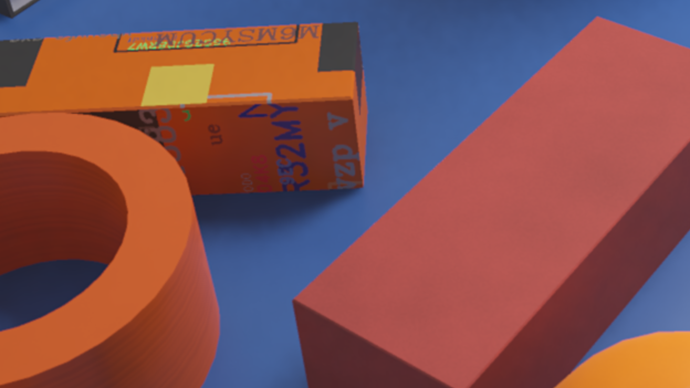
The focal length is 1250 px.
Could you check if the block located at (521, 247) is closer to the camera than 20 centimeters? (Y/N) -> N
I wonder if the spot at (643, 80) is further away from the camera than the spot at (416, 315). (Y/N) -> Y
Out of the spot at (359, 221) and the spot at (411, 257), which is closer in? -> the spot at (411, 257)
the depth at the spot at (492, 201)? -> 35.8 centimeters
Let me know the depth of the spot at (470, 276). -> 33.7 centimeters
